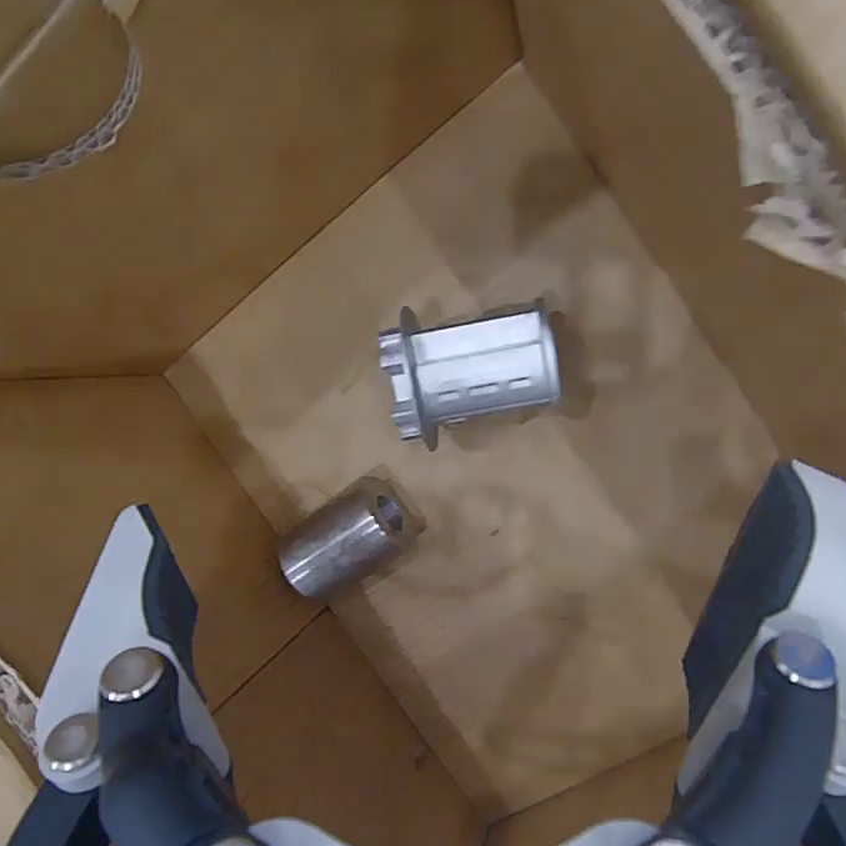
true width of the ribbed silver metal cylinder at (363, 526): 34 mm
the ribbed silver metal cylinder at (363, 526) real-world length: 57 mm
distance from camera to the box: 143 mm
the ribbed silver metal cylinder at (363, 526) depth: 251 mm
